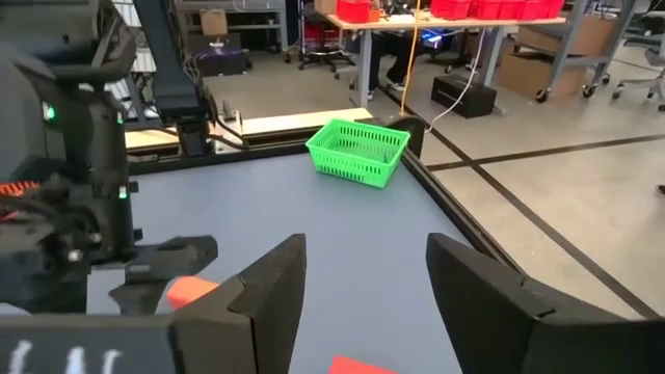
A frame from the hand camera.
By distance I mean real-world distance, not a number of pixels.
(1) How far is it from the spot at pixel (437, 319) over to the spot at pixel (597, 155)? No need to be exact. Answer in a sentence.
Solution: The spot at pixel (437, 319) and the spot at pixel (597, 155) are 257 centimetres apart.
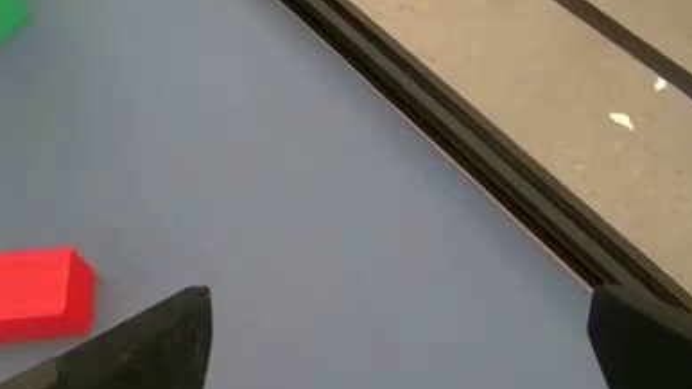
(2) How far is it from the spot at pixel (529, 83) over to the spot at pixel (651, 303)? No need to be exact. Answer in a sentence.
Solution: The spot at pixel (529, 83) and the spot at pixel (651, 303) are 144 centimetres apart.
